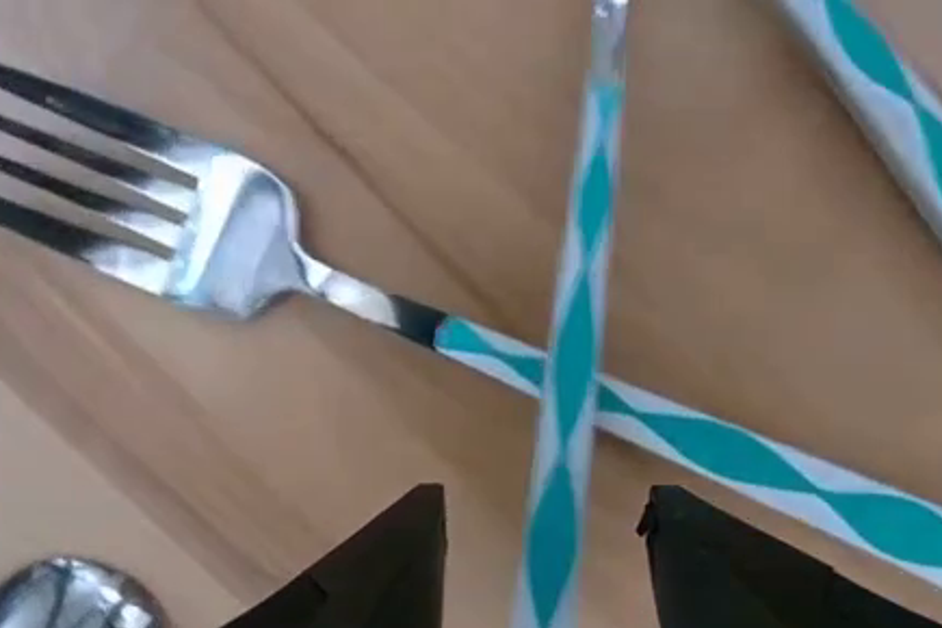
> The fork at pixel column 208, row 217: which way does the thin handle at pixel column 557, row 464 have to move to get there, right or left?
left
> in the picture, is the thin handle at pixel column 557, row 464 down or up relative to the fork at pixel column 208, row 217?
down
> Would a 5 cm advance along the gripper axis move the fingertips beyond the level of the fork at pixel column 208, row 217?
yes
